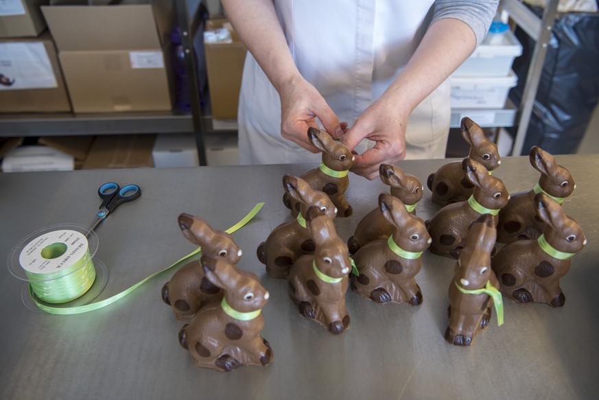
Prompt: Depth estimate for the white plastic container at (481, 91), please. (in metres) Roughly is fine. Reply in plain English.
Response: 1.82 meters from the camera.

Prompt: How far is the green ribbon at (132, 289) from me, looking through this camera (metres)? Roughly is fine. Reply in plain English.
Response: 1.03 meters from the camera.

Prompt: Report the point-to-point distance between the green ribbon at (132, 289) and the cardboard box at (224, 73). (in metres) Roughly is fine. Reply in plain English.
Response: I get 0.85 meters.

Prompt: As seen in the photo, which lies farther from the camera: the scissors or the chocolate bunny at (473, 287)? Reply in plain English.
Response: The scissors is the farther one.

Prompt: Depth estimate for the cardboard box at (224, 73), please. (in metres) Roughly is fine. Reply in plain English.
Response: Looks like 1.78 meters.

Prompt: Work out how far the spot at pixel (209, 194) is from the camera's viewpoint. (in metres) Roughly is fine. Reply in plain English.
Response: Roughly 1.19 meters from the viewpoint.

